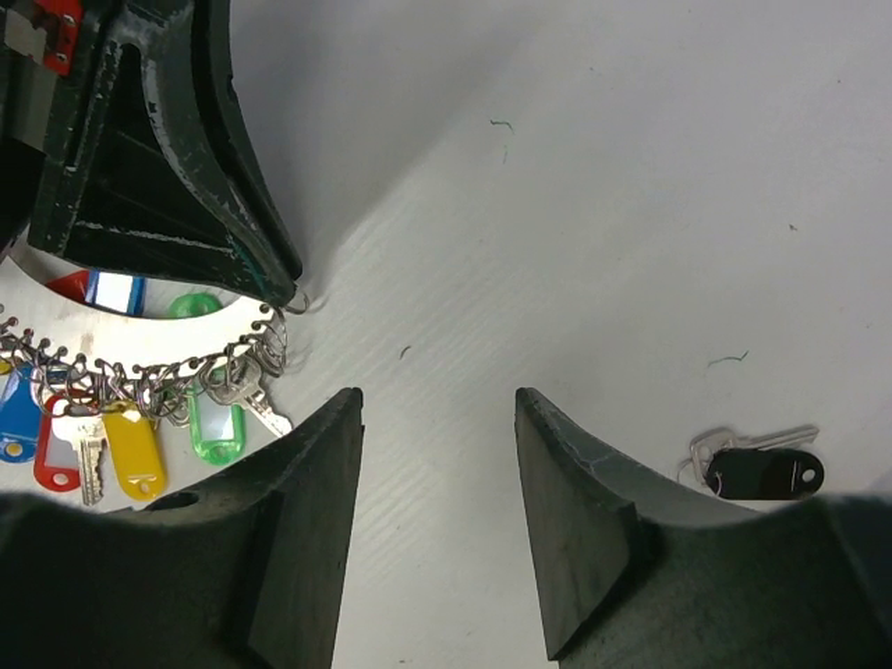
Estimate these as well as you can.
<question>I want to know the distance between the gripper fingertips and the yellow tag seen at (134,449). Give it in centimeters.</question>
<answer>16.8 cm in a straight line.</answer>
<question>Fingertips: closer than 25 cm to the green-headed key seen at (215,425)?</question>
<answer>Yes.</answer>
